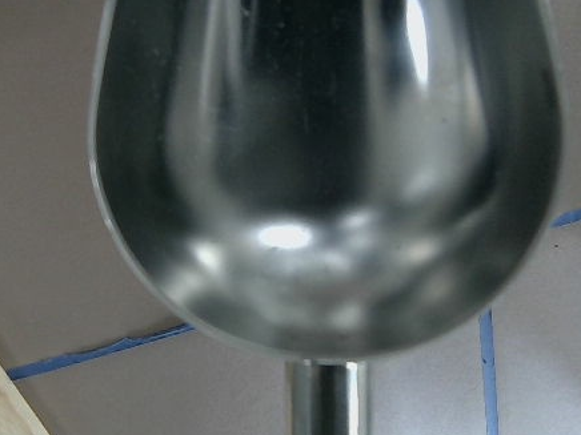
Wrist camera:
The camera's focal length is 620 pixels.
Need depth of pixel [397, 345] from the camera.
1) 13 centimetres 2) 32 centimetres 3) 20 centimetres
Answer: 1)
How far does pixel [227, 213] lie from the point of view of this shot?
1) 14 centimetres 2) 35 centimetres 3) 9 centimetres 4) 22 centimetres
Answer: 1)
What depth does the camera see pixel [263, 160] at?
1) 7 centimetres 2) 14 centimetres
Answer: 2)
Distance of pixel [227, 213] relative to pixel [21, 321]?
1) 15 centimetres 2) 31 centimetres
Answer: 2)
